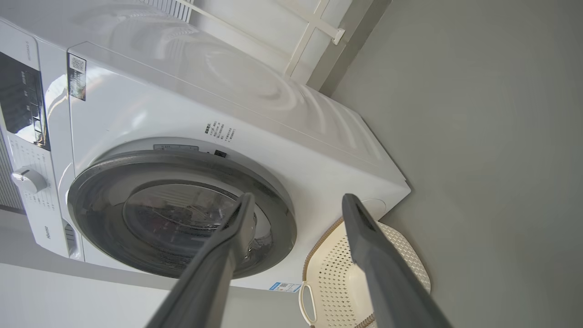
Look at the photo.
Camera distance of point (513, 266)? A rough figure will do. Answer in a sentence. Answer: From the lens, point (513, 266) is about 14 in away.
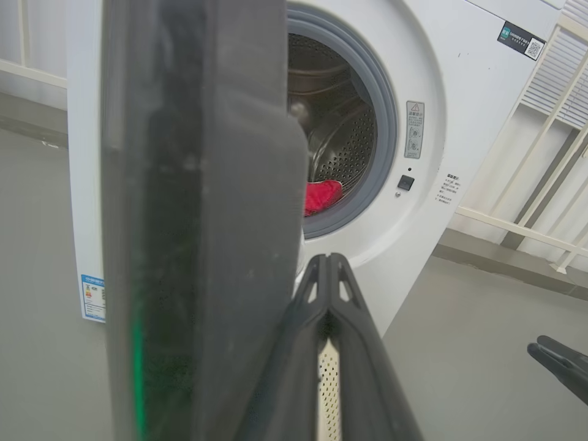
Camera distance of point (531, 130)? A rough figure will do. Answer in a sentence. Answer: From the lens, point (531, 130) is about 53 in away.
